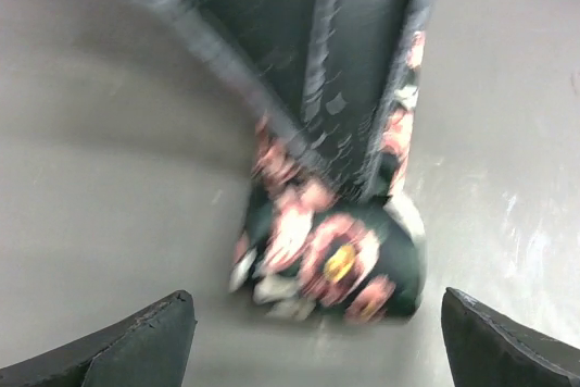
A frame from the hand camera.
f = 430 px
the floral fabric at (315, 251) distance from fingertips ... 3 centimeters
